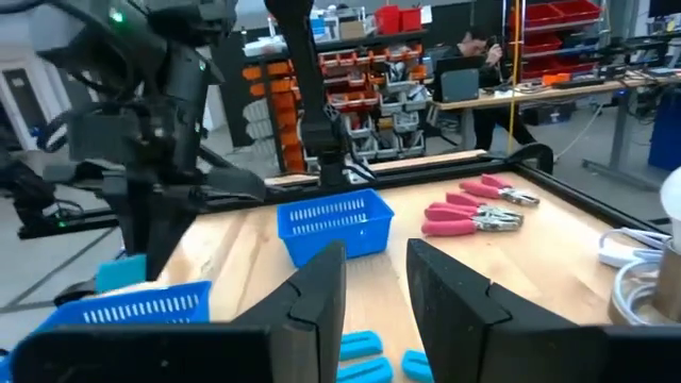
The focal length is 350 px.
Who is nearer to the camera, the point at (532, 279) or the point at (588, 228)? point at (532, 279)
Is the point at (322, 265) farther from the camera than the point at (334, 173)? no
Work out how far the point at (166, 250) is from the camera's viewpoint. Use cm. 29.1
